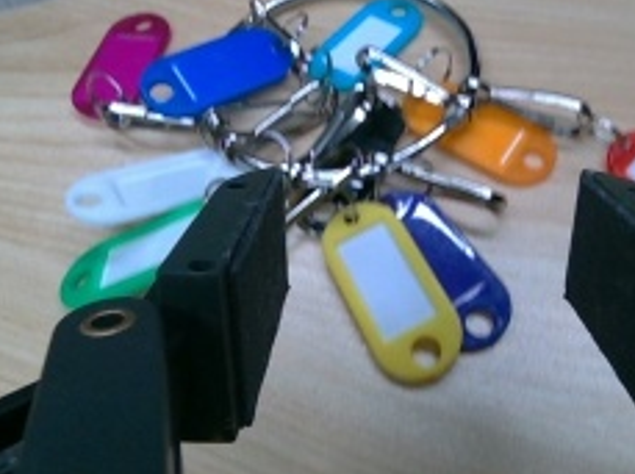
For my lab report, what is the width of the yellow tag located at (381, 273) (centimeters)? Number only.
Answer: 2.1
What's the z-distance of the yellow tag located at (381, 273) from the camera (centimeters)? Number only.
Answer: 14.8
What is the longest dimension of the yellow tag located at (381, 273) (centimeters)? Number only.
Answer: 4.7
